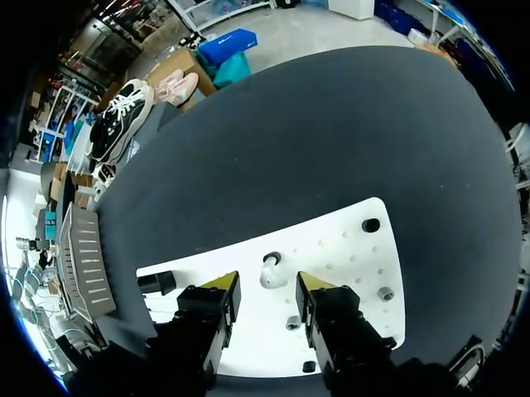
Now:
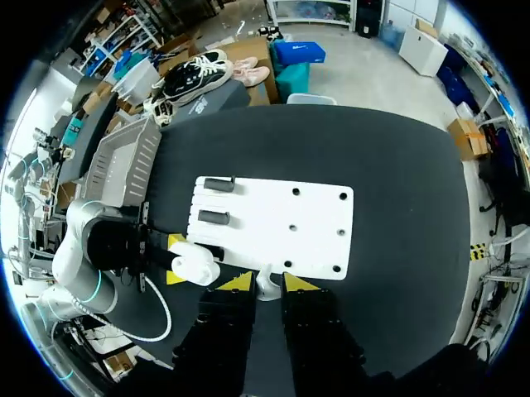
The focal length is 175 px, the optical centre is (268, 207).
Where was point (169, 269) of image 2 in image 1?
out of view
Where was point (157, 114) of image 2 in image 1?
[104, 180]
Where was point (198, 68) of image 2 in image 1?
[115, 111]
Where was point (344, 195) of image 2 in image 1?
[372, 223]
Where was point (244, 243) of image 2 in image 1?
[234, 351]
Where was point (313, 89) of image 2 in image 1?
hidden
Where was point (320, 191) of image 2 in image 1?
[325, 238]
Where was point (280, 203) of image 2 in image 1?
[258, 286]
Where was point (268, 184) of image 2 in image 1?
[224, 257]
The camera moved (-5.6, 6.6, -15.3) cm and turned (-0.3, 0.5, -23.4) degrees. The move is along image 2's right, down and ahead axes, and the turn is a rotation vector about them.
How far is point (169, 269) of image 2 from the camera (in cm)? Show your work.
Same point in image 1: out of view, so can't triangulate
Depth by eye ≈ 17.9 cm
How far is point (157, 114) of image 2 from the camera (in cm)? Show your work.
Same point in image 1: (104, 180)
Lens distortion: too large to triangulate
Depth by eye ≈ 62.8 cm
